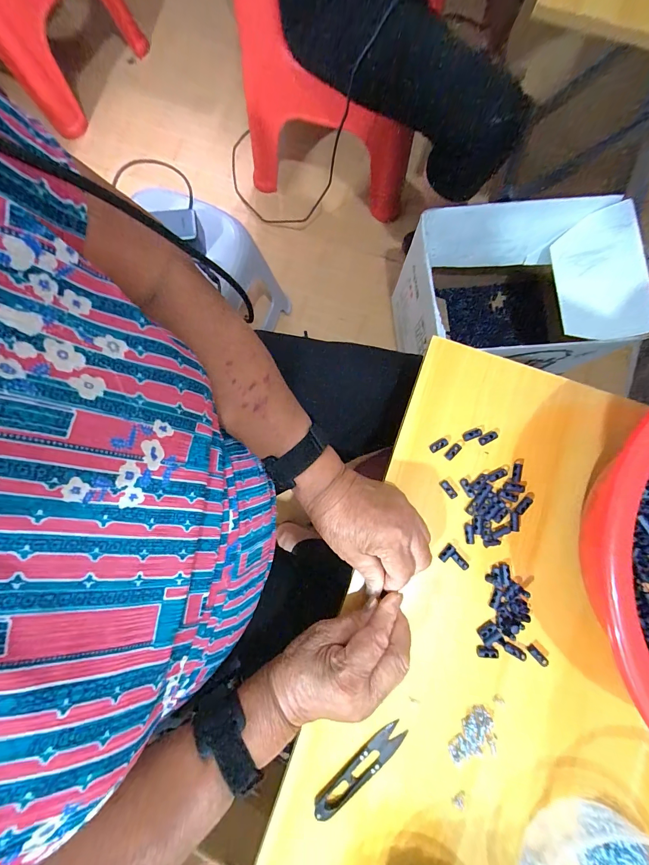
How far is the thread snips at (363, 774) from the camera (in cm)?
30.7
